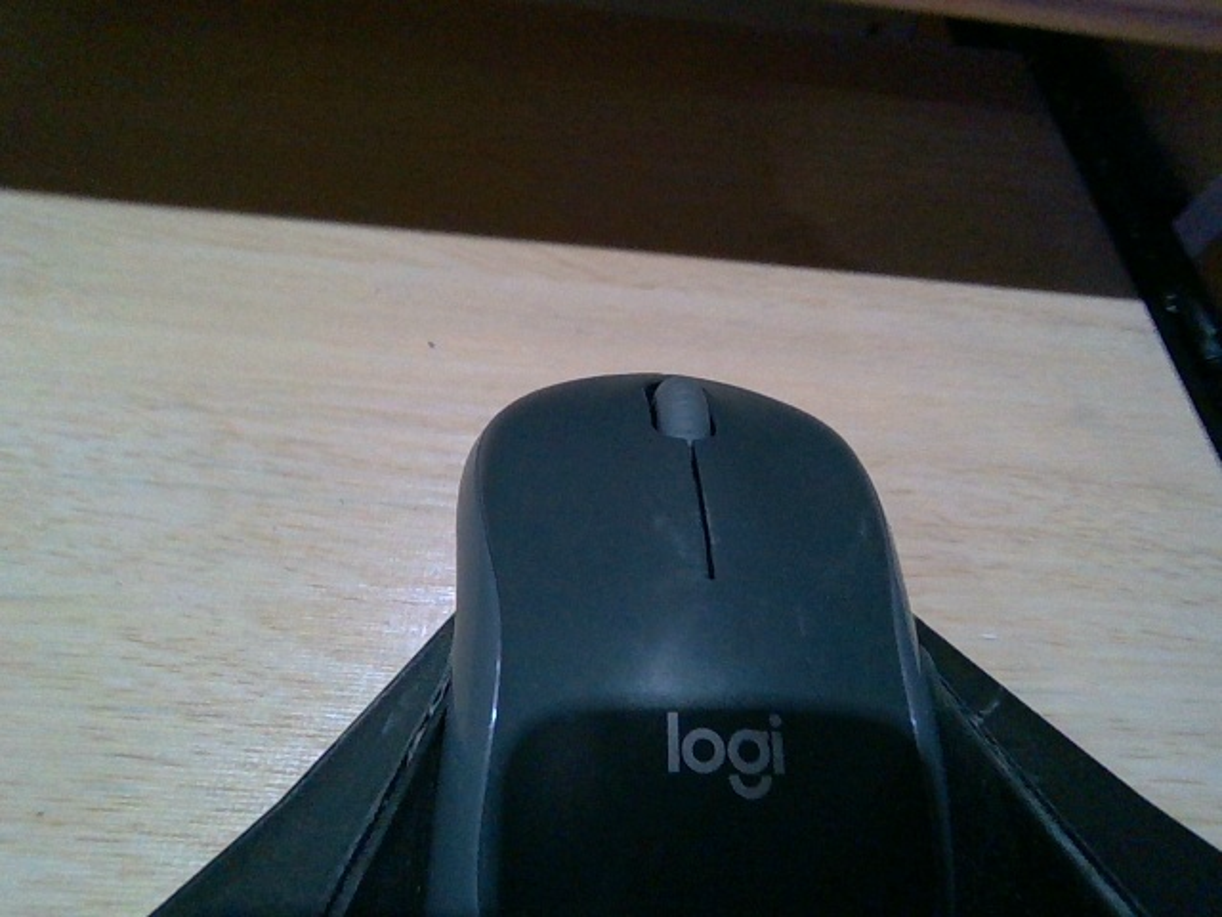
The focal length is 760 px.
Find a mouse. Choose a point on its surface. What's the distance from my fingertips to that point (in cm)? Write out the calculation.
Where the fingertips would meet: at (671, 638), depth: about 10.0 cm
Mouse: at (694, 730), depth: about 7.2 cm
Forward = object depth - fingertip depth = 7.2 - 10.0 = -2.8 cm
Right of the fingertips: about 0.0 cm
Down from the fingertips: about 0.2 cm
Total distance = sqrt(forward^2 + right^2 + down^2) = sqrt((-2.8)^2 + 0.0^2 + 0.2^2) = 2.8 cm
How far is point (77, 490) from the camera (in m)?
0.127
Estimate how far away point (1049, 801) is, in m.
0.066
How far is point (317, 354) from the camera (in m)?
0.146
